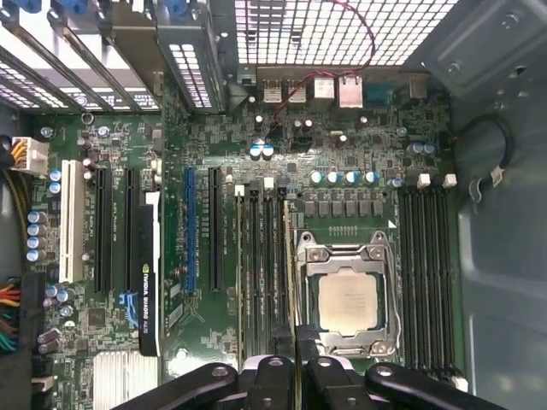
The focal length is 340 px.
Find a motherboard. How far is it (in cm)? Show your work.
Position in the image: (200, 234)
Edge pixels: (34, 252), (453, 217)
Size in pixels = sqrt((453 - 34)^2 + (252 - 217)^2) = 420 px
True size: about 31.3 cm
Depth = focal length * true size / size in pixels = 340 * 31.3 / 420 = 25.3 cm
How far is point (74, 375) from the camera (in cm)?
24.0
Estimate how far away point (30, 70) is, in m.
0.188
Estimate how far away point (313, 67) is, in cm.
22.9
